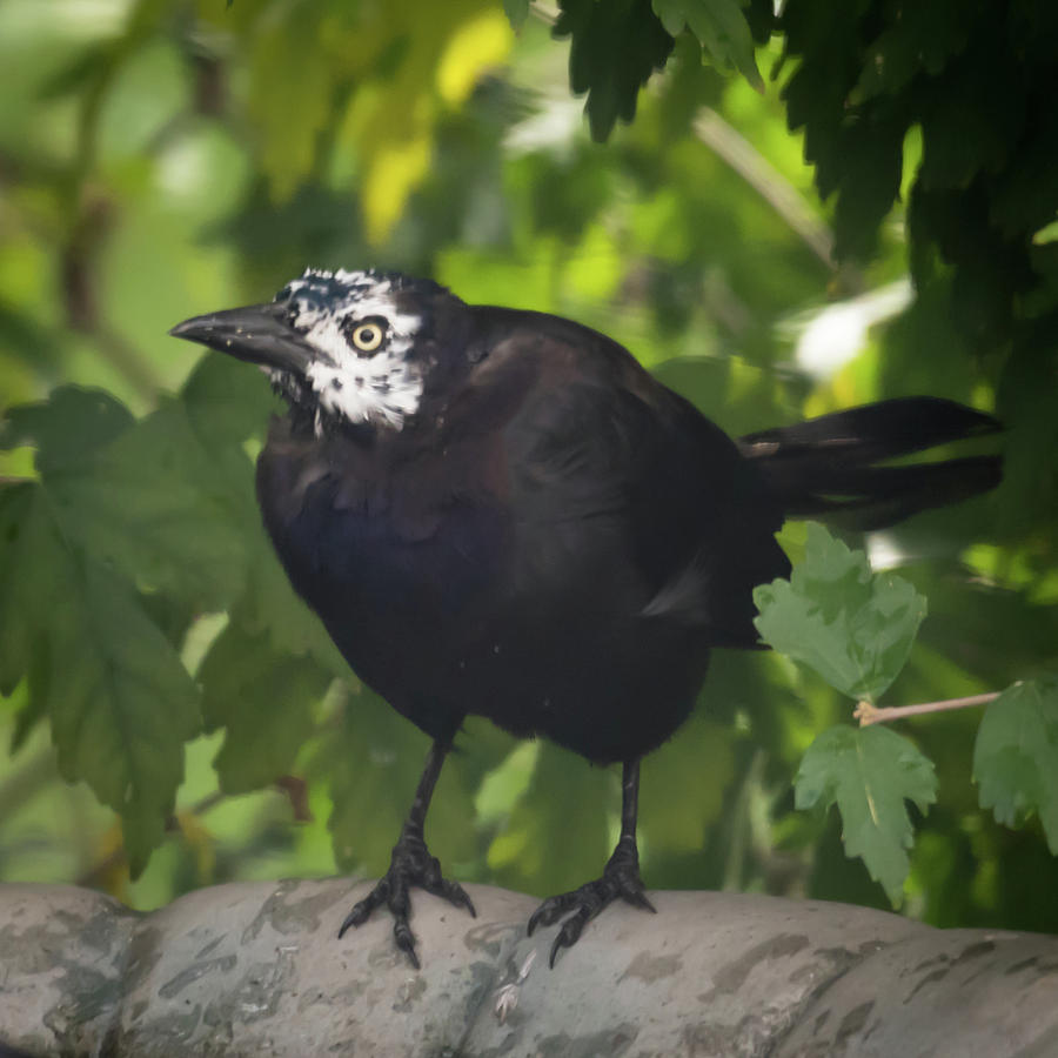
**Question:** What's the camera's distance to the black bird? A rough figure will do.
**Answer:** 62 centimetres

**Question:** what is distance of the surface at 372,380 to the camera
A rough figure will do.
**Answer:** 63 centimetres

**Question:** Please report the distance between the lens and the surface at 242,602. A rough figure will do.
**Answer:** 71 centimetres

**Question:** what depth is the surface at 319,383 at
A rough figure will do.
**Answer:** 63 centimetres

**Question:** What depth does the camera see the surface at 624,516 at? A rough figure will do.
**Answer:** 63 centimetres

**Question:** dist the surface at 624,516 to the black bird near 536,523? A rough figure will do.
**Answer:** 3 centimetres

